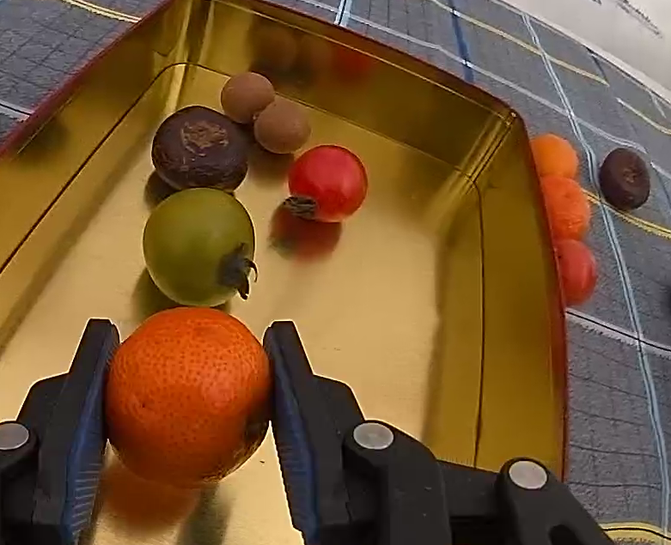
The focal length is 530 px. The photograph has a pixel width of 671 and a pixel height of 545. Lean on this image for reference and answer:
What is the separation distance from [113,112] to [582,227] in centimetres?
22.4

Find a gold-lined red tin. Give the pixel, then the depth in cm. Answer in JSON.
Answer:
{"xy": [497, 305], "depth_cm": 20.9}

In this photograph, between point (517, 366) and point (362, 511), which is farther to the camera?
point (517, 366)

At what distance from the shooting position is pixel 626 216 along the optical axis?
33.1cm

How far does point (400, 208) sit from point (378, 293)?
0.170 feet

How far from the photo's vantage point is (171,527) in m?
0.13

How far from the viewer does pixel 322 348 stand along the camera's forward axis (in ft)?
0.60

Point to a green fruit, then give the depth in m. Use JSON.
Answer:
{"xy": [198, 247], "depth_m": 0.148}

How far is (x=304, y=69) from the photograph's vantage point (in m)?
0.24

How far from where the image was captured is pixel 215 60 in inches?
9.52

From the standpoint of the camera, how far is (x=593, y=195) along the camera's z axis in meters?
0.33

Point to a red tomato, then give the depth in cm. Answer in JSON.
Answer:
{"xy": [327, 183], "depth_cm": 19.7}

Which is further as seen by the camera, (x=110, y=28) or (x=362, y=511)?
(x=110, y=28)

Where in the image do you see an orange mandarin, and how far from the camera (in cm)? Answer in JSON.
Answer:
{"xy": [188, 396], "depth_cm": 9.0}

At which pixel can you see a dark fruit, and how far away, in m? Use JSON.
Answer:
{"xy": [201, 148], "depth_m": 0.185}

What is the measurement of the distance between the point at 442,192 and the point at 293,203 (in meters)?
0.09

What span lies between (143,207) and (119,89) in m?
0.05

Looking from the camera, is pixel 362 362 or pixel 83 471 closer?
pixel 83 471

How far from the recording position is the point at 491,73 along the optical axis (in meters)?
0.39

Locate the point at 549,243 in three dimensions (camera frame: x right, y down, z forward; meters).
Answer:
(0.080, -0.008, 0.185)

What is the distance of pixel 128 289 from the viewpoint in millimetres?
166

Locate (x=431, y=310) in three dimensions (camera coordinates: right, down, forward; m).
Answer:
(0.039, 0.016, 0.213)
